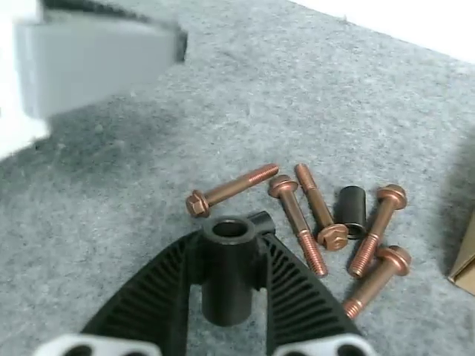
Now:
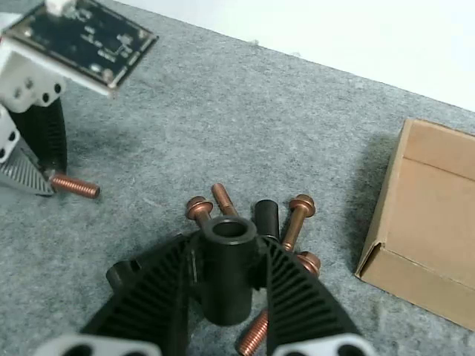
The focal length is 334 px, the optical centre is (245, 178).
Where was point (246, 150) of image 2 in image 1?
[331, 131]
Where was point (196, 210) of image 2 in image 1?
[280, 188]
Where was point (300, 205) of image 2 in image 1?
[390, 195]
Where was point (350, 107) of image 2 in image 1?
[449, 93]
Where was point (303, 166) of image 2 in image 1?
[392, 154]
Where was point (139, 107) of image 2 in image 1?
[224, 80]
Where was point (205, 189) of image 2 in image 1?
[288, 168]
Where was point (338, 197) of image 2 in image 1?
[430, 191]
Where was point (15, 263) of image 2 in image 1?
[110, 219]
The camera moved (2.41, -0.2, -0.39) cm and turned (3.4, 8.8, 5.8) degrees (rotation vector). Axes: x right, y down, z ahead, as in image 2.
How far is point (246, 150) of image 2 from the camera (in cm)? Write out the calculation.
Same point in image 1: (331, 131)
Lens distortion: small
Without the rotation = (331, 131) rotated by (-3.4, -8.8, -5.8) degrees = (274, 146)
Disparity in x = 274 − 246 = 28 px
Pixels from centre = 274 − 245 = 29 px
Depth = (focal length × move right − pixels from centre × move ahead) ÷ disparity = (334 × 2.41 − 29 × (-0.39)) ÷ 28 = (804.94 − (-11.31)) ÷ 28 = 816.25 ÷ 28 = 29.2 cm
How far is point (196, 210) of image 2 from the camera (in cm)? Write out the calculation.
Same point in image 1: (280, 188)
Lens distortion: small
Without the rotation = (280, 188) rotated by (-3.4, -8.8, -5.8) degrees = (230, 207)
Disparity in x = 230 − 196 = 34 px
Pixels from centre = 230 − 245 = -15 px
Depth = (focal length × move right − pixels from centre × move ahead) ÷ disparity = (334 × 2.41 − (-15) × (-0.39)) ÷ 34 = (804.94 − 5.85) ÷ 34 = 799.09 ÷ 34 = 23.5 cm
